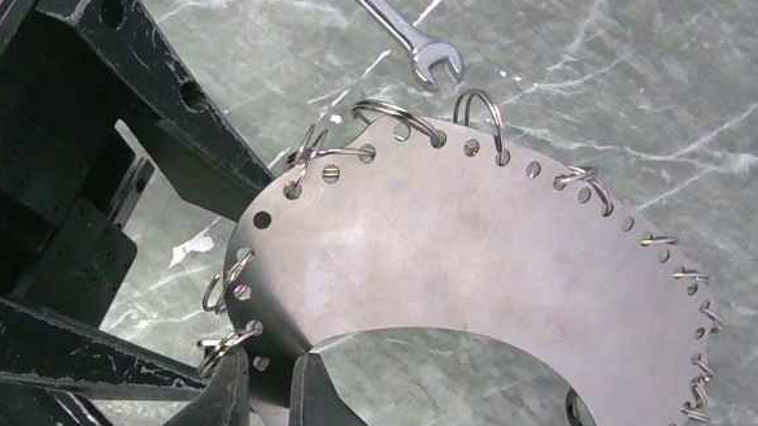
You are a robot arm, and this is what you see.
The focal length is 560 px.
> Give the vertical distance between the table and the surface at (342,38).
0.0 centimetres
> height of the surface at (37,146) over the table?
23.4 centimetres
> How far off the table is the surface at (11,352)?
23.8 centimetres
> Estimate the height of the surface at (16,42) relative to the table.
25.2 centimetres
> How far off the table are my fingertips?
22.9 centimetres
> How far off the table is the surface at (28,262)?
21.2 centimetres
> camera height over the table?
37.9 centimetres
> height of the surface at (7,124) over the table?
24.5 centimetres
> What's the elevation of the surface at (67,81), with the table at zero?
23.4 centimetres
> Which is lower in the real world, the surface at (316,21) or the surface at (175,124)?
the surface at (316,21)
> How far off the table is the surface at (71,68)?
23.5 centimetres
